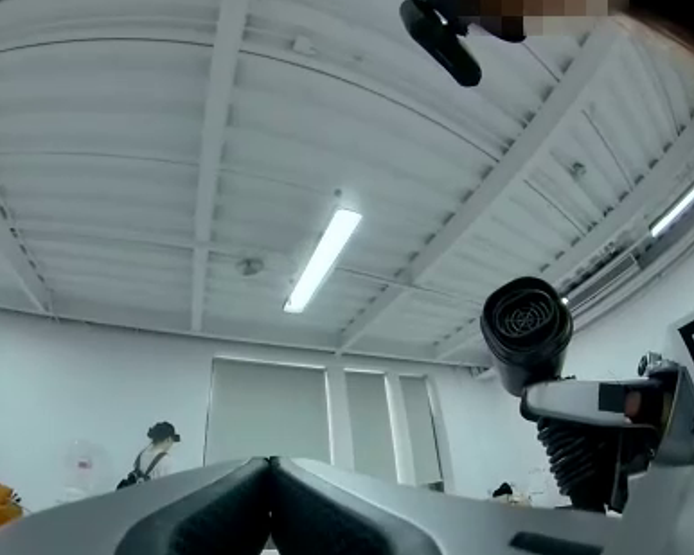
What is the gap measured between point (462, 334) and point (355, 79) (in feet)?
13.44

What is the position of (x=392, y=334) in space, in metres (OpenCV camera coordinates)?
(0.758, 0.910, 4.421)

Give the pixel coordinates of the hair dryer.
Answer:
(531, 329)

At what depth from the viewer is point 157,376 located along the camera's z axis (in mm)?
2786

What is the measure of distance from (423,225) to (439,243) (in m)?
0.26

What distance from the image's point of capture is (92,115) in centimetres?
123.6

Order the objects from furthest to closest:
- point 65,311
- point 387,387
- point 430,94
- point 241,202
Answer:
point 387,387 → point 65,311 → point 241,202 → point 430,94

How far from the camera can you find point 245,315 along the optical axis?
3409 mm

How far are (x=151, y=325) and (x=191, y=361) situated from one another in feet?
2.44

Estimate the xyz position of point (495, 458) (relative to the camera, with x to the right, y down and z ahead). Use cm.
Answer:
(318.4, 340.9, 464.0)

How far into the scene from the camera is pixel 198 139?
5.409 feet

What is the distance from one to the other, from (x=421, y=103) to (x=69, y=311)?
175.80 inches

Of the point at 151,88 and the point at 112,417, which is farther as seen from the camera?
the point at 112,417

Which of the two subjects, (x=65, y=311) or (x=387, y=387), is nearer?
(x=65, y=311)

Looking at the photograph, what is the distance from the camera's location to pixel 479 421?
4962mm

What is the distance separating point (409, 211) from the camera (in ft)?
8.38

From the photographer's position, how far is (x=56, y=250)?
6.128 feet

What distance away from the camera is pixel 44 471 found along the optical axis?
132.6 cm
